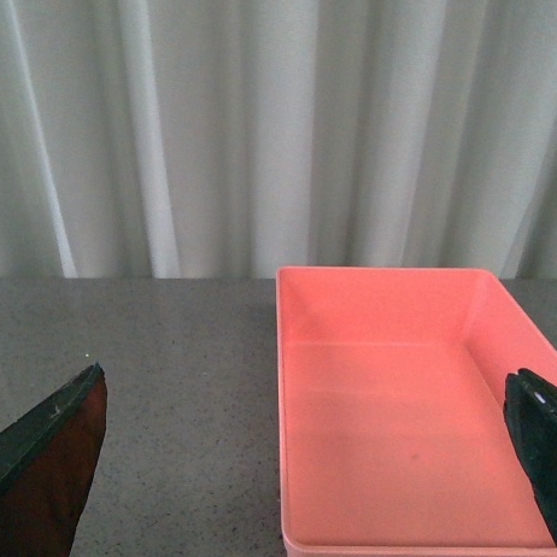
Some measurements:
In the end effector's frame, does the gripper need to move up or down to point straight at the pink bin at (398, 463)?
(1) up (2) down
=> 2
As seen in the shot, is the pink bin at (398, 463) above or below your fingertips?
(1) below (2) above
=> 1
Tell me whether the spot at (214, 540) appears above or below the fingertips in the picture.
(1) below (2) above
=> 1
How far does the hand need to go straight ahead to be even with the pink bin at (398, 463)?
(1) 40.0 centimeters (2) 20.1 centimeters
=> 2
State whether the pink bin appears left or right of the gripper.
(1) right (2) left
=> 1
